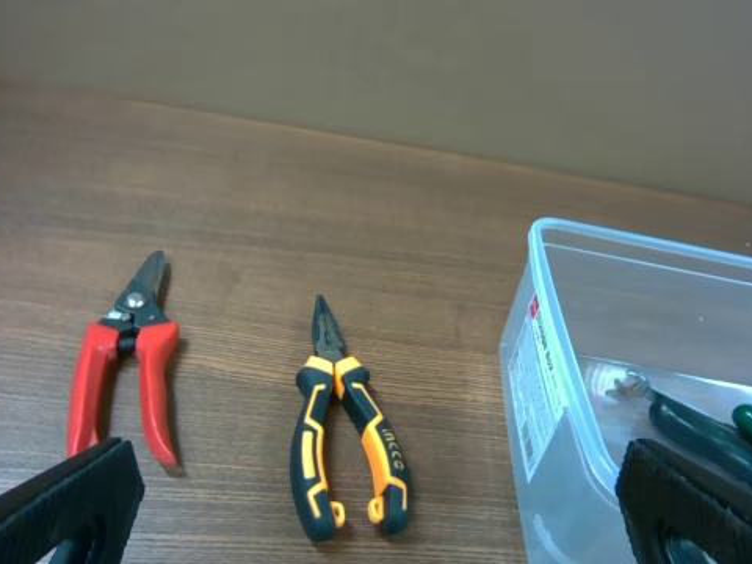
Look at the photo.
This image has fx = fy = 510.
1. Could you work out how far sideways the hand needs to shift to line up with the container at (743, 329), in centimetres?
24.0 centimetres right.
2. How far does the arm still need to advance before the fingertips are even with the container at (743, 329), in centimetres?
Approximately 21.9 centimetres.
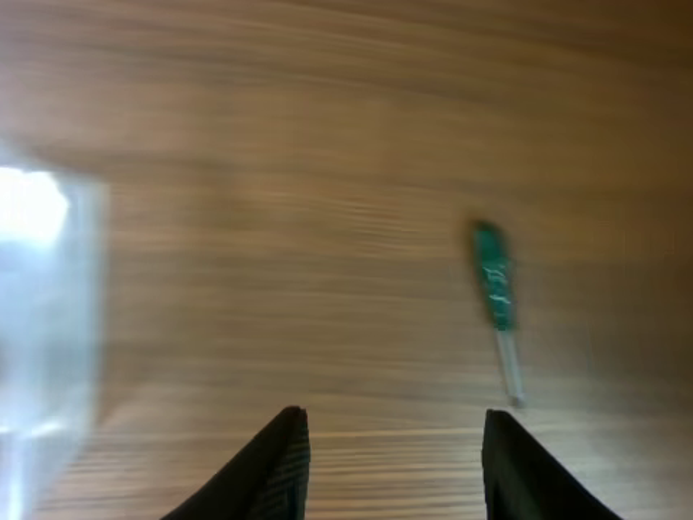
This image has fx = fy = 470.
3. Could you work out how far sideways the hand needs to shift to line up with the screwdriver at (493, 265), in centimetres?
6.3 centimetres right.
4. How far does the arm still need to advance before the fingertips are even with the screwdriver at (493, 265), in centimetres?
Approximately 21.2 centimetres.
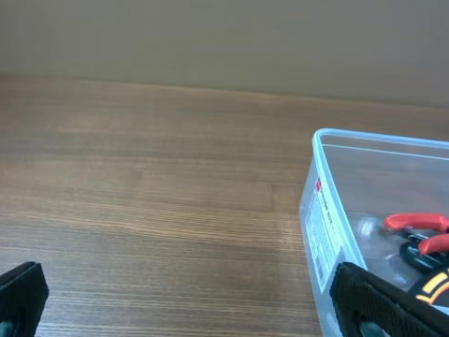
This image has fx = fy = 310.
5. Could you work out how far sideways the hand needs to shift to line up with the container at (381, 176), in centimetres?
19.4 centimetres right.
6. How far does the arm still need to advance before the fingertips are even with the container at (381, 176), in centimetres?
Approximately 20.3 centimetres.
